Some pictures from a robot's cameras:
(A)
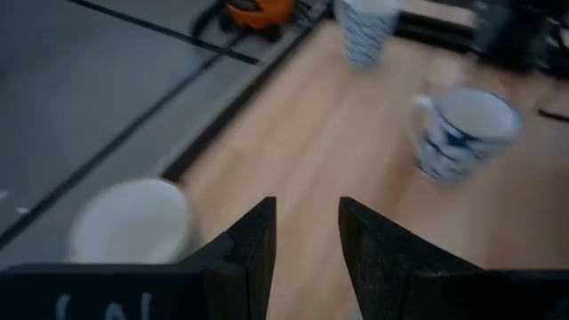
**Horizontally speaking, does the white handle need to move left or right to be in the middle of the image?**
left

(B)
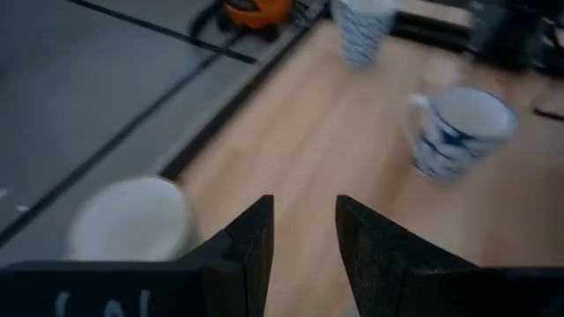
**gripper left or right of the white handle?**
left

